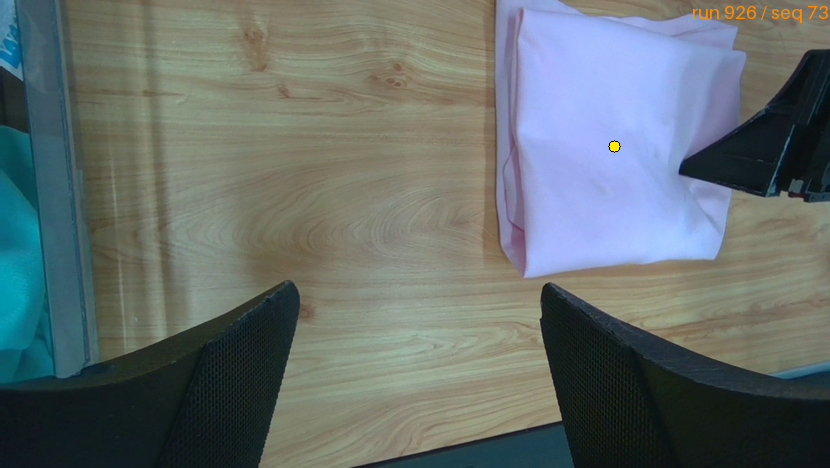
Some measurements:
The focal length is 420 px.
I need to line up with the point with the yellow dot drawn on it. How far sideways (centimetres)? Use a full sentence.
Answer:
Relative to the jaws, the side-to-side position of the point with the yellow dot drawn on it is 15.3cm to the right.
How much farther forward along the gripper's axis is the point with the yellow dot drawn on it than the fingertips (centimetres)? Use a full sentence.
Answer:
The remaining forward travel before the fingers are even with the point with the yellow dot drawn on it is 19.0cm.
